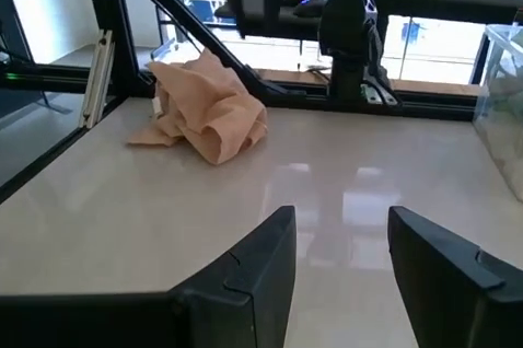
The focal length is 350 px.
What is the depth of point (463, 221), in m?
0.369
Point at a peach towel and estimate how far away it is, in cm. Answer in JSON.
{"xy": [214, 115], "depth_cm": 43.7}
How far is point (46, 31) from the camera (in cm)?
251.2
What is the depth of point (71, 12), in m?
2.701
